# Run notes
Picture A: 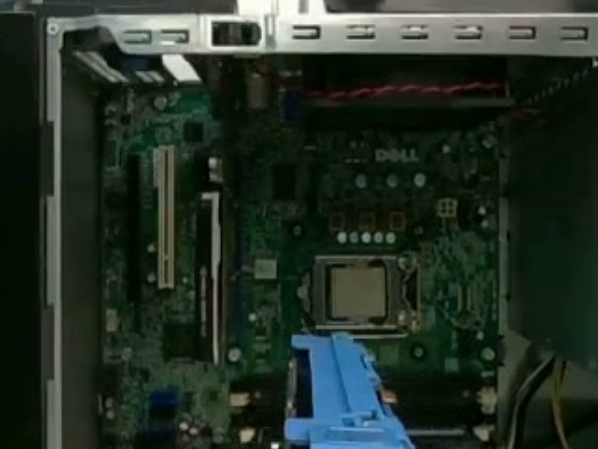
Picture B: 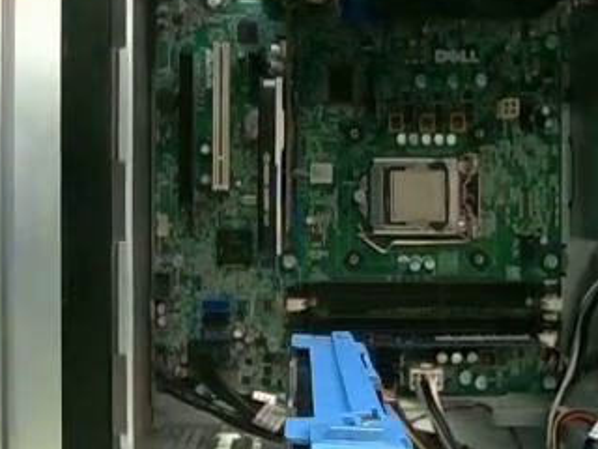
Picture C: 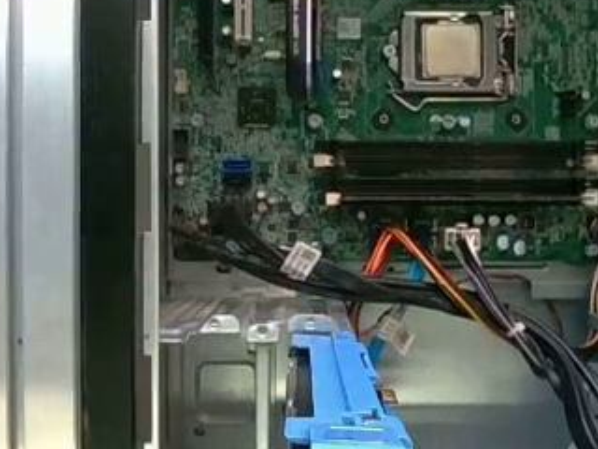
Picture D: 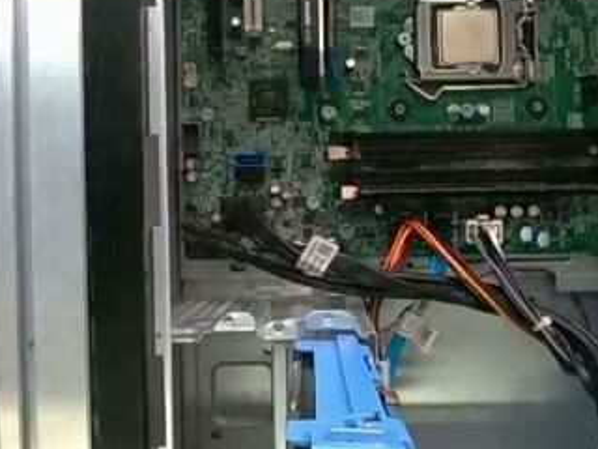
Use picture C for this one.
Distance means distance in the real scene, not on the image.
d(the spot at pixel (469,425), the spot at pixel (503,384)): 1.2 inches
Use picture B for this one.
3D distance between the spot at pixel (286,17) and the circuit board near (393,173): 4.4 inches
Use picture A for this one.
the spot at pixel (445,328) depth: 18.0 inches
